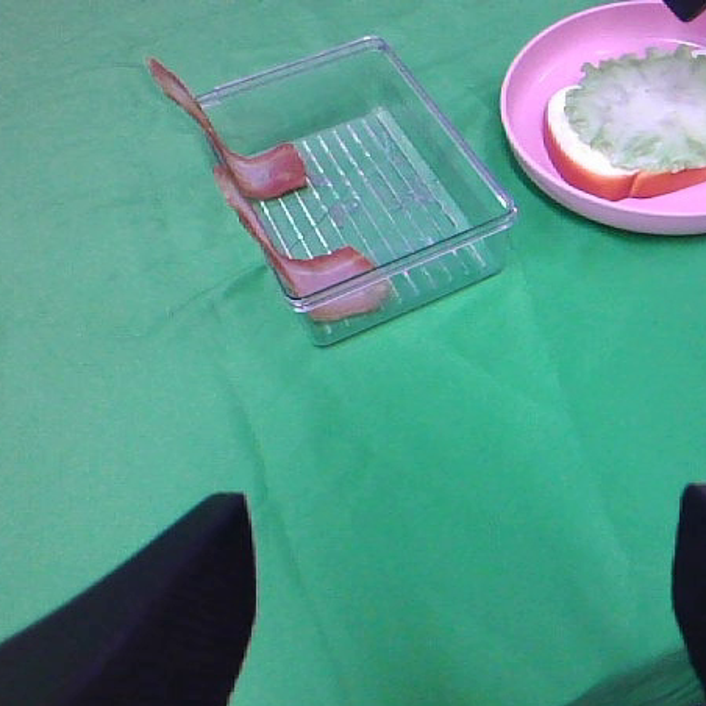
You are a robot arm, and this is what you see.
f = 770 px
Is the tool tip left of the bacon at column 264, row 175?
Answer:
no
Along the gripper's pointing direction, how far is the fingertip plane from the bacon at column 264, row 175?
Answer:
I'd say 16 in.
